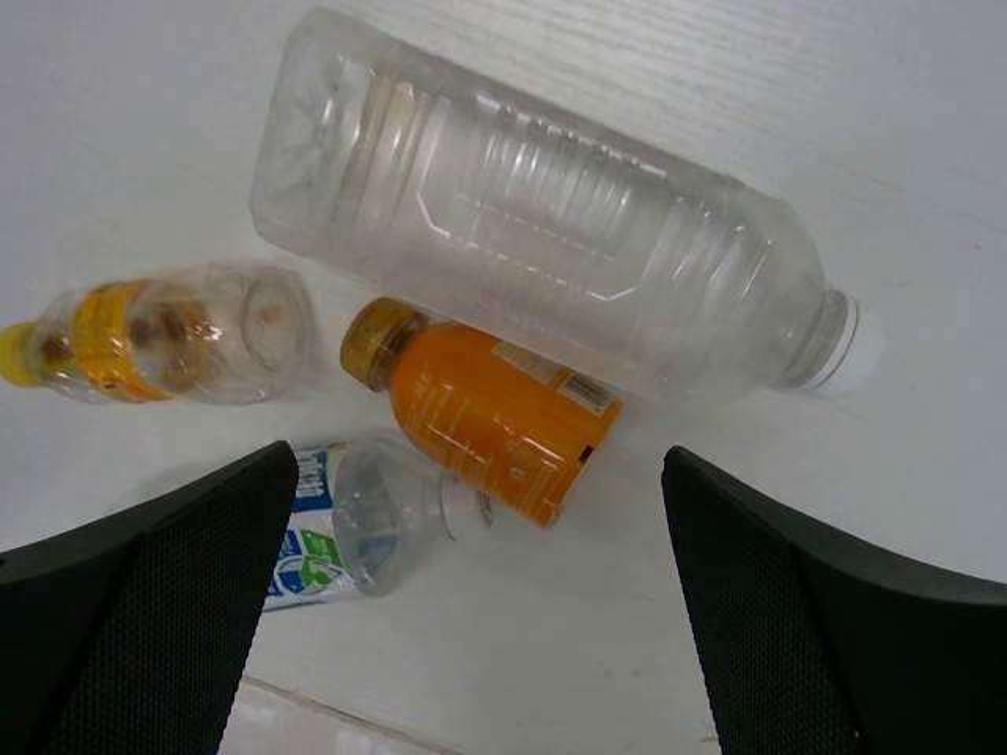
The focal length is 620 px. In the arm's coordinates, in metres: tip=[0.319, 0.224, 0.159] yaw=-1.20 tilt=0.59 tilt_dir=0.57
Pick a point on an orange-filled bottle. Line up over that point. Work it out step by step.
Orange-filled bottle: at (515, 423)
Where the gripper would land: (521, 350)
Error right in the picture ≈ 0.000 m
Error up in the picture ≈ -0.025 m
Picture right, in the arm's axes = (cos(yaw), sin(yaw)) = (cos(-1.20), sin(-1.20)) = (0.362, -0.932)
Picture up, in the arm's axes = (-sin(yaw), cos(yaw)) = (0.932, 0.362)
Move = error right × picture right + error up × picture up = 0.000 × (0.362, -0.932) + (-0.025) × (0.932, 0.362) = (-0.023, -0.009) m
New position = tip + move = (0.319, 0.224) + (-0.023, -0.009) = (0.296, 0.215) m
Distance to move = √((-0.023)² + (-0.009)²) = 0.025 m
Lined up to begin with (within 0.02 m)? 0.025 ≥ 0.02, so no
